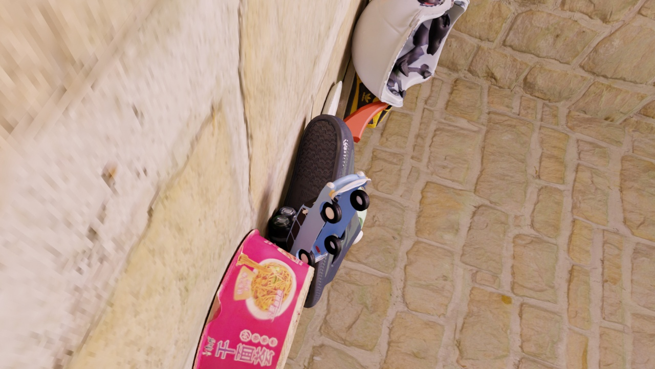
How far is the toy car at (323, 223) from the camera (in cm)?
53.2
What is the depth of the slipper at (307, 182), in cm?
66.1
